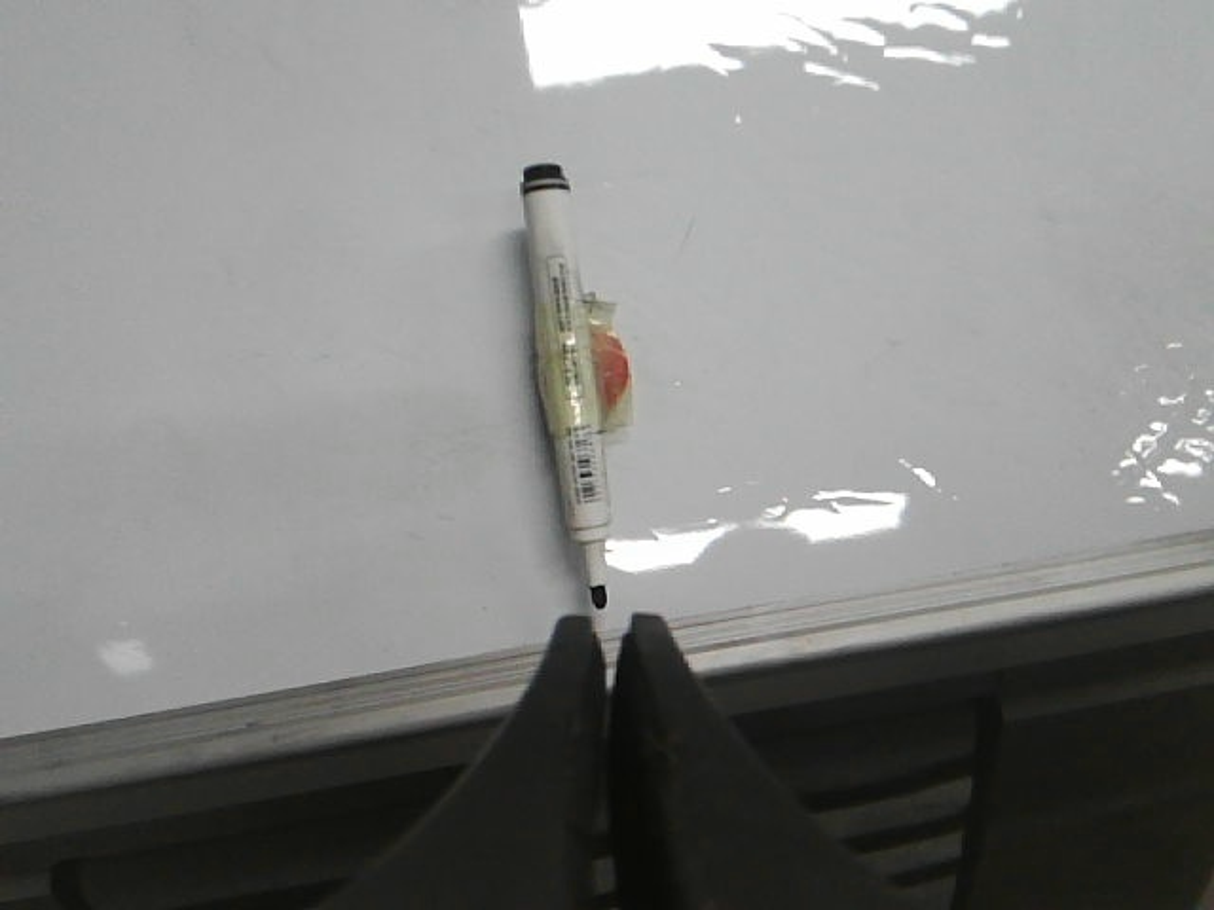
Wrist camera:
Input: What's the overall length of the marker seen at (562, 327) (centimetres)? Reply in plain English.
Output: Roughly 13.6 centimetres.
Input: Let's figure out how wide the marker seen at (562, 327) is. Report lengths in centimetres. Reply in plain English.
Output: Close to 1.8 centimetres.
Input: Estimate how far from the lens the marker seen at (562, 327) is. Report lengths in centimetres. Reply in plain English.
Output: Close to 28.3 centimetres.
